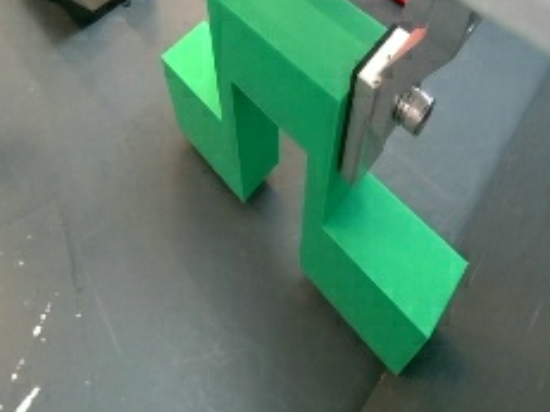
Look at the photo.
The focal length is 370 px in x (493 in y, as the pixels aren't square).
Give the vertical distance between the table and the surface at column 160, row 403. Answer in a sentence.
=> Measured up from the table, the surface at column 160, row 403 is at 0.0 cm.
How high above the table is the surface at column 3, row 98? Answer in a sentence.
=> Relative to the table, the height of the surface at column 3, row 98 is 0.0 cm.
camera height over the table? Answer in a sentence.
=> The camera is 19.2 cm above the table.
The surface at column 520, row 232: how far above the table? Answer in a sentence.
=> Measured up from the table, the surface at column 520, row 232 is at 3.2 cm.
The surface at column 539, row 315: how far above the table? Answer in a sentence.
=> Measured up from the table, the surface at column 539, row 315 is at 4.8 cm.
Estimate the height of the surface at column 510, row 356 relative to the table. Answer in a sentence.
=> Relative to the table, the height of the surface at column 510, row 356 is 4.5 cm.
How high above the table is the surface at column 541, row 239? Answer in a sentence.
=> Measured up from the table, the surface at column 541, row 239 is at 4.0 cm.
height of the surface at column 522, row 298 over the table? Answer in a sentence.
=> Relative to the table, the height of the surface at column 522, row 298 is 4.2 cm.
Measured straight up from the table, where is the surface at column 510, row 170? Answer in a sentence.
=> Measured up from the table, the surface at column 510, row 170 is at 1.6 cm.
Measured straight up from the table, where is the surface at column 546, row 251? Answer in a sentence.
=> The surface at column 546, row 251 is 4.3 cm above the table.
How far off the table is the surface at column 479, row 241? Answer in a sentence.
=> The surface at column 479, row 241 is 1.9 cm above the table.
